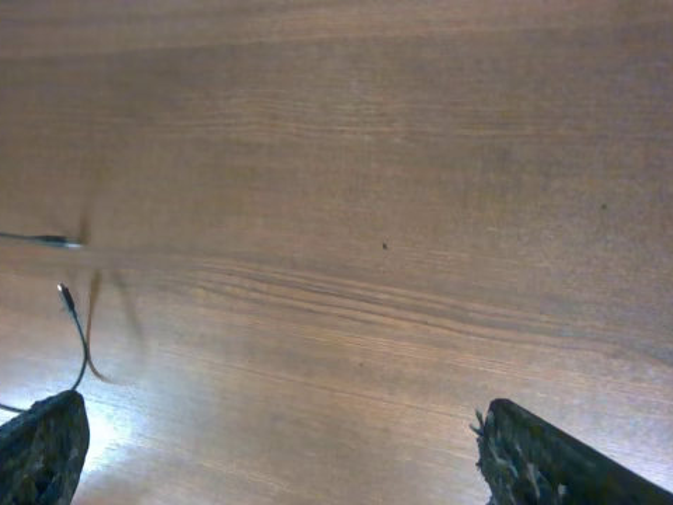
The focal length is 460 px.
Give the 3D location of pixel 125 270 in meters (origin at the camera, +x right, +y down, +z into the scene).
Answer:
(-0.236, 0.020, 0.486)

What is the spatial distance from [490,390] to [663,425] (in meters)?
0.125

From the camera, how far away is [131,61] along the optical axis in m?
0.506

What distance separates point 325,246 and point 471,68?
210mm

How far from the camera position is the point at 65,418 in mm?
80

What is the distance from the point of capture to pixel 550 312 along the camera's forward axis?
39.7cm

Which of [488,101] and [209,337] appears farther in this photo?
[209,337]

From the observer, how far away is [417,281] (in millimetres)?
421

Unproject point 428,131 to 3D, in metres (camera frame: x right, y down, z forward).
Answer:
(0.083, -0.112, 0.430)

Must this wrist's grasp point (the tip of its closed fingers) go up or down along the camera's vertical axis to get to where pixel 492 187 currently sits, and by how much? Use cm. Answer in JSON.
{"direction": "up", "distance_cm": 9.2}

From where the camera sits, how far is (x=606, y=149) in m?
0.399

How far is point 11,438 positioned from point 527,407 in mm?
403

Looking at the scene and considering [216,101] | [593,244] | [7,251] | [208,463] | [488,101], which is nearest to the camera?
[593,244]

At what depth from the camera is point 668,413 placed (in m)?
0.375

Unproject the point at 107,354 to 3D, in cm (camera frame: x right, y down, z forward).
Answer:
(-25.6, 11.4, 48.4)

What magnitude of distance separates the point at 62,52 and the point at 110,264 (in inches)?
10.97

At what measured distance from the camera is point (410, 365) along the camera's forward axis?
0.417 meters

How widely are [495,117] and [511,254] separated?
0.123 m

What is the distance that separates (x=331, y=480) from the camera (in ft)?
1.388

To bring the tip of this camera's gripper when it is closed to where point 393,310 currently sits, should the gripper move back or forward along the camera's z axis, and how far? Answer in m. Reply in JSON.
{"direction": "forward", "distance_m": 0.329}

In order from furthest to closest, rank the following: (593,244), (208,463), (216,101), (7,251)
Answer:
(7,251) > (216,101) > (208,463) > (593,244)

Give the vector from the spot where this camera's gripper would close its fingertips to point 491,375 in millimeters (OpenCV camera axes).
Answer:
(141, 70, 308)

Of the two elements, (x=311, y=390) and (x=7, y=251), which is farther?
(x=7, y=251)

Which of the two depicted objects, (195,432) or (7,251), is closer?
(195,432)

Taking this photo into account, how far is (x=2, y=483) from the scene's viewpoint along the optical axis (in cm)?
6.2

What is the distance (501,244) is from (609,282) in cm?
8.6

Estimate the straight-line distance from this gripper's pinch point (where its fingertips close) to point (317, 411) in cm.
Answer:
35.6
